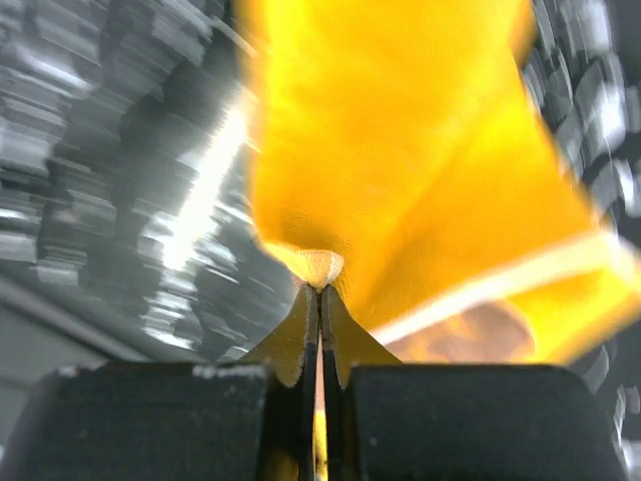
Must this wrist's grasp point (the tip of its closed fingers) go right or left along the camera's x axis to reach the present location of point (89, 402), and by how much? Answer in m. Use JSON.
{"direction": "left", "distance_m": 0.018}

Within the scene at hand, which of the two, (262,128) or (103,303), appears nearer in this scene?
(262,128)

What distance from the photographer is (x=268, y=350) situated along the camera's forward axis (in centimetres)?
8.7

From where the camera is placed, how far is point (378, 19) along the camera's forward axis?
8.06 inches

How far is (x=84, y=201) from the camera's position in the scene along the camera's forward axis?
0.255 m

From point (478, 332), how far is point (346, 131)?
14.8 centimetres

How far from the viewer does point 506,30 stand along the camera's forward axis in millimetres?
204

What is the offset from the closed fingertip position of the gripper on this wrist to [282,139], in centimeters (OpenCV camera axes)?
(-2.2, -8.1, 8.0)

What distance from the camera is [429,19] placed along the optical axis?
0.201m

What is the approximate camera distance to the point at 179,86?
23.1cm

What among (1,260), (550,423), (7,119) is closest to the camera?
(550,423)

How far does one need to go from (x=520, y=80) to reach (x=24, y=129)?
30.0 centimetres

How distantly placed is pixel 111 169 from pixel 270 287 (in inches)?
4.95

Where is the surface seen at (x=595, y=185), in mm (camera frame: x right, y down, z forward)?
(155, -34, 222)

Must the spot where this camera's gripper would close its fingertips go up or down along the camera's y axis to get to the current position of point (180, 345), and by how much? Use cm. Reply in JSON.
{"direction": "down", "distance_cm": 5.1}

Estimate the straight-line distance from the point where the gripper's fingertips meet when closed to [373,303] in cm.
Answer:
9.3

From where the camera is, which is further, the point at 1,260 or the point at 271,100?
the point at 1,260

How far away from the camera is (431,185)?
0.226 m

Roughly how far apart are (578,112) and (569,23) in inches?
1.81

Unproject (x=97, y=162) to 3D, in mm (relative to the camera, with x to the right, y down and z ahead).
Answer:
(-144, -52, 247)

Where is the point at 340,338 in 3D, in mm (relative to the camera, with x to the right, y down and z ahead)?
(4, 22, 93)

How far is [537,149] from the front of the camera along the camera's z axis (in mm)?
219

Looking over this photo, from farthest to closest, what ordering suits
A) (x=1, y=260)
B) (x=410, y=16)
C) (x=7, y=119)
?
(x=1, y=260) > (x=7, y=119) > (x=410, y=16)

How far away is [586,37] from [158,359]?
328 mm

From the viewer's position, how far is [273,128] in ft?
0.749

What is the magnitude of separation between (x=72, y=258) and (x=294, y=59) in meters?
0.198

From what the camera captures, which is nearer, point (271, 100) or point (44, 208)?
point (271, 100)
